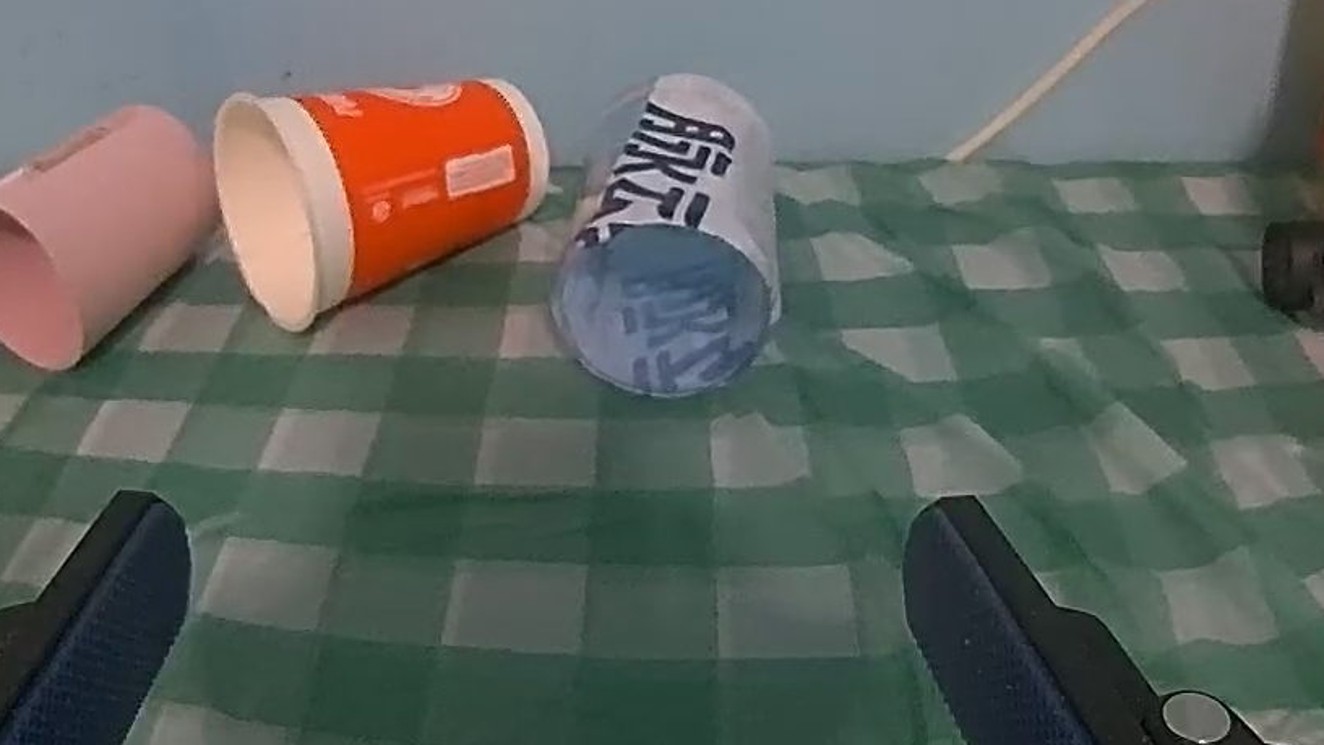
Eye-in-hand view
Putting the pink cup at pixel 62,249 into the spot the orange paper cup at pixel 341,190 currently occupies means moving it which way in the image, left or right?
Right.
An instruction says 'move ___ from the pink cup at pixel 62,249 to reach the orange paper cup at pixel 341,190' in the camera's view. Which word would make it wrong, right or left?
Left.
